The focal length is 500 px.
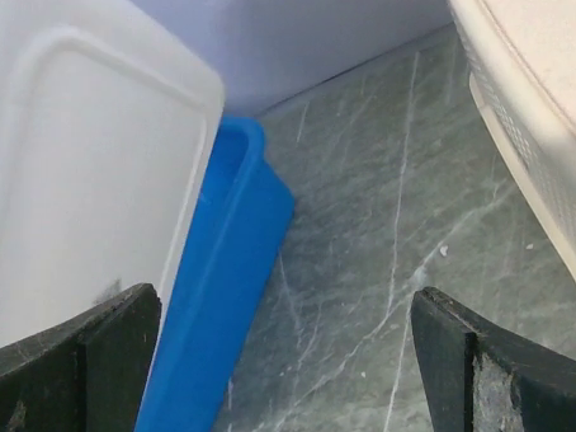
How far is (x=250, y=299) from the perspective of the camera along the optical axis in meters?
0.55

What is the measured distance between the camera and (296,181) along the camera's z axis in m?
0.61

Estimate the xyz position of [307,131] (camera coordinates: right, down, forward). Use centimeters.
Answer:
(2.5, -10.7, 63.7)

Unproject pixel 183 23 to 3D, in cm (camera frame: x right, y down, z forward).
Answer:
(-11.9, -21.9, 57.9)

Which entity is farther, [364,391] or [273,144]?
[273,144]

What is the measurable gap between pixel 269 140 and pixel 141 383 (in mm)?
556

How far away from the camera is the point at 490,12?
31.6 centimetres

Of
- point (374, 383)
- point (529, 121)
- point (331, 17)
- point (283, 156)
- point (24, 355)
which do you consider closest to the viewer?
point (24, 355)

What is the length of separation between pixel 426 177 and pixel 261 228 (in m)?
0.18

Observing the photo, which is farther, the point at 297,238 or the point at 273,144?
the point at 273,144

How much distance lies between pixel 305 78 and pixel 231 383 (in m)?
0.39

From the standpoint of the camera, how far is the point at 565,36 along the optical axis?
280mm

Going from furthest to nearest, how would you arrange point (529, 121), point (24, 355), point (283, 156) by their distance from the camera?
point (283, 156) > point (529, 121) > point (24, 355)

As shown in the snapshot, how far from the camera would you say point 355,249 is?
1.734 feet

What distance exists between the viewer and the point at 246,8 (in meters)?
0.56

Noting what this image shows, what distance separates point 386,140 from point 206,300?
0.871 ft

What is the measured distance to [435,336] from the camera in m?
0.12

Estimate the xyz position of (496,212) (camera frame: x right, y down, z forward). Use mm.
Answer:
(196, -3, 460)

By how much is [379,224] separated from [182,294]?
21.4 cm

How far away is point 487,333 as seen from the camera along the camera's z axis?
0.335 feet

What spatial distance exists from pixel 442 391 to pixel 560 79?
0.23 metres

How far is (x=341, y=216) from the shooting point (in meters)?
0.56

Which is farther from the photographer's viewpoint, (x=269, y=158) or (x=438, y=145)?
(x=269, y=158)
